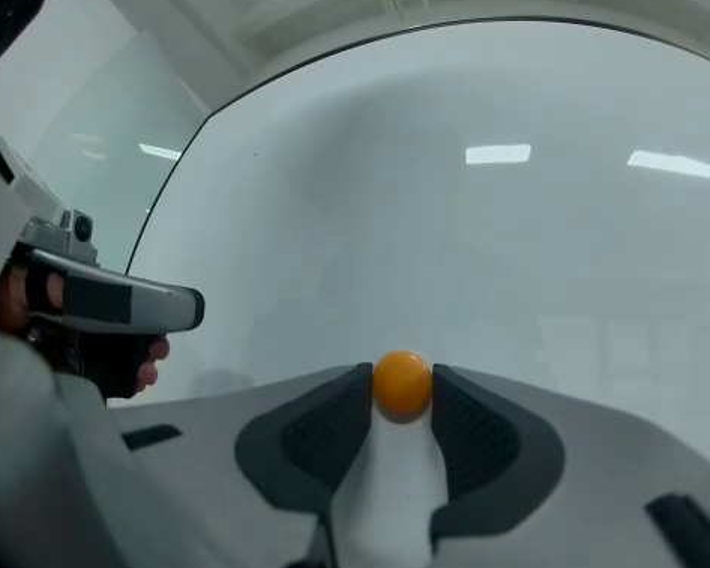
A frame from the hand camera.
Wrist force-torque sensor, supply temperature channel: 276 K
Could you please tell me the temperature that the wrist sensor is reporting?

276 K

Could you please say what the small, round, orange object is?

An orange ball

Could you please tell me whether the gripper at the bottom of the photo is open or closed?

Partly closed, around something

How far is the point at (x=364, y=190) located from the point at (x=291, y=295) in cm?

9.6

What's the range from the camera to the point at (x=270, y=347) in cm?

16.8

Tell me: the point at (x=291, y=295) or the whiteboard at (x=518, y=259), which is nearer the camera?

whiteboard at (x=518, y=259)

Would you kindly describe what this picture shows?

A gripper holds a small orange ball between its dark fingertips over a glossy white surface, while a hand holds another gripper-like device at the left.

In terms of distance to the camera, which is greater: the point at (x=527, y=190) or the point at (x=364, y=190)?

point at (x=364, y=190)

